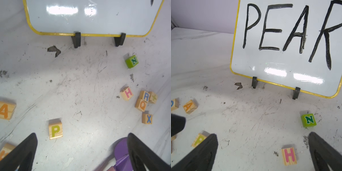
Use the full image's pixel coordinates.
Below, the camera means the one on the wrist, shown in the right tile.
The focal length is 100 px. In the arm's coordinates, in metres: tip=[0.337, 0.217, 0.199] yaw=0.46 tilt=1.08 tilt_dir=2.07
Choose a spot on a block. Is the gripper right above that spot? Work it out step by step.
Block: at (189, 106)
Spot straight below the gripper: (267, 149)
Error right in the picture ≈ -0.238 m
Error up in the picture ≈ 0.101 m
Picture right, in the arm's axes = (cos(yaw), sin(yaw)) = (cos(0.46), sin(0.46)) = (0.896, 0.444)
Picture up, in the arm's axes = (-sin(yaw), cos(yaw)) = (-0.444, 0.896)
Move = error right * picture right + error up * picture up = -0.238 * (0.896, 0.444) + 0.101 * (-0.444, 0.896) = (-0.258, -0.015) m
New position = tip + move = (0.337, 0.217) + (-0.258, -0.015) = (0.079, 0.202) m
Length of the move = sqrt((-0.258)^2 + (-0.015)^2) = 0.258 m
Lined up (within 0.02 m)? 0.258 >= 0.02, so no
